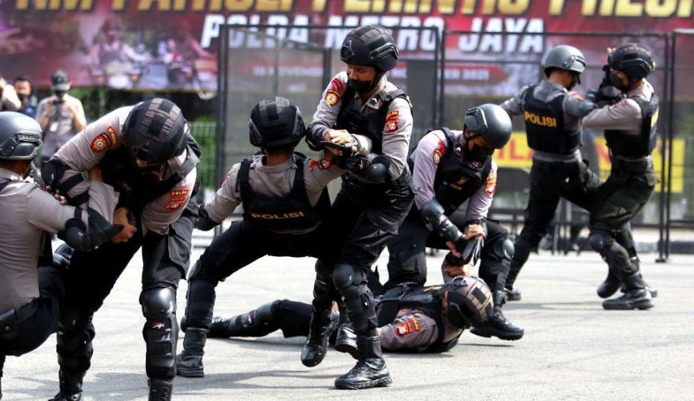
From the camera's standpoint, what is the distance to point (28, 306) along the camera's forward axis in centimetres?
1075

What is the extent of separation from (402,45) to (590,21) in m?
3.86

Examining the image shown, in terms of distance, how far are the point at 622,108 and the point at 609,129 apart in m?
0.60

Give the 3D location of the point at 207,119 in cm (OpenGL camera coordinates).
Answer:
(-235, 136, -4492)

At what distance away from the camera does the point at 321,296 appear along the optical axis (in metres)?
14.2

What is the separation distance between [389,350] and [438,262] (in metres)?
11.5

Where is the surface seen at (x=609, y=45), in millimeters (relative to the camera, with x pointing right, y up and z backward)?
(3708, 2186, -37847)

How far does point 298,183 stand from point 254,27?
15.3m

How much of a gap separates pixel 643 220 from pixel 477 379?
52.0 ft

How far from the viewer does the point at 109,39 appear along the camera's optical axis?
45.0m

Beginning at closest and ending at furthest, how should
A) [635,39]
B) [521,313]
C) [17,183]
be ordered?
1. [17,183]
2. [521,313]
3. [635,39]

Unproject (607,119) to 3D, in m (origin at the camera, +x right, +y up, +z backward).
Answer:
(1.95, 0.60, -20.05)

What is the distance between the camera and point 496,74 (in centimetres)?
3163

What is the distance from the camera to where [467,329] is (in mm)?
16008

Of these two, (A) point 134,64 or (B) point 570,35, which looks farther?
(A) point 134,64

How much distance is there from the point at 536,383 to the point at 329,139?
1987 millimetres

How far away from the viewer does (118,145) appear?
422 inches

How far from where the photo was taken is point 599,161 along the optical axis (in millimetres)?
29590

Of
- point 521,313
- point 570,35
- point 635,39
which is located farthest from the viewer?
point 635,39

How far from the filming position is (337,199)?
45.4ft

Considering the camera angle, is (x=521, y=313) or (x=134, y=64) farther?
(x=134, y=64)

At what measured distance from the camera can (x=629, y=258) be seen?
19.9 meters
